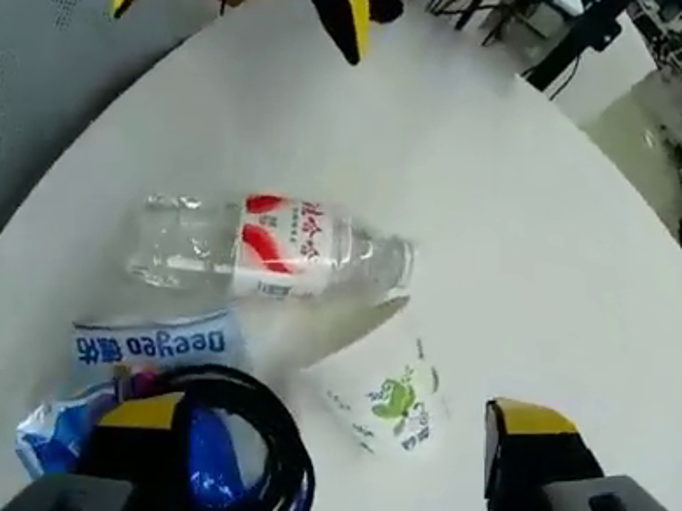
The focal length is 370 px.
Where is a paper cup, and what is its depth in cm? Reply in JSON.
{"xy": [380, 384], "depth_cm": 16.5}
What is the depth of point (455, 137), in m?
0.329
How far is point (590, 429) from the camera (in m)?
0.263
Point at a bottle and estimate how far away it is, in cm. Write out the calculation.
Location: (275, 247)
Opposite edges: (267, 296), (272, 196)
Size in the image = √((272 − 267)² + (296 − 196)²) = 100 px
True size ≈ 5.1 cm
Distance = focal length × true size / size in the image = 370 × 5.1 / 100 = 18.9 cm
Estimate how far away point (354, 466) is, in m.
0.200
